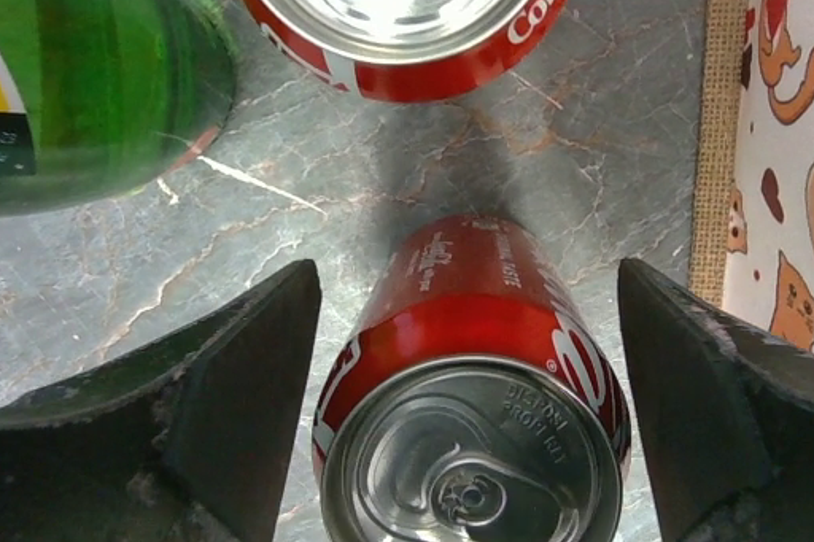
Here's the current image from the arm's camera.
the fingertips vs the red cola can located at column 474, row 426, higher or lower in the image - Higher.
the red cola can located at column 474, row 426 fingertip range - 4.6 centimetres.
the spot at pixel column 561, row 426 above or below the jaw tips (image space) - Below.
